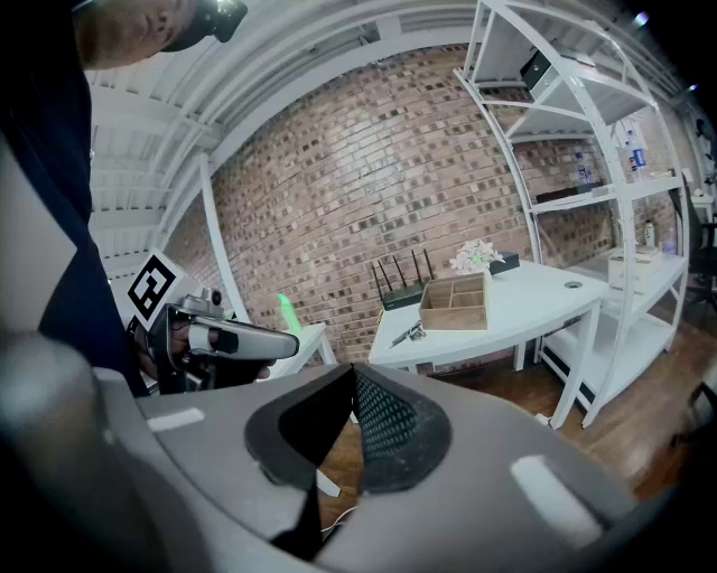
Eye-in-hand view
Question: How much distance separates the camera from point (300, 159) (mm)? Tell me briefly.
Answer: The estimated depth of point (300, 159) from the camera is 960 millimetres.

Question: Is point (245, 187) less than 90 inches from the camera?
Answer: yes

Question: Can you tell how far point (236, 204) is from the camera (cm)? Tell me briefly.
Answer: Point (236, 204) lies at roughly 119.5 centimetres from the camera.

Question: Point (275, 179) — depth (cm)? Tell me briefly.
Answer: Point (275, 179) lies at roughly 104.5 centimetres from the camera.

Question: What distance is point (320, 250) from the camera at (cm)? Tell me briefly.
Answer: The z-distance from the camera to point (320, 250) is 107.1 centimetres.

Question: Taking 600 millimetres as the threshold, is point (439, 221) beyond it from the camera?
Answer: yes

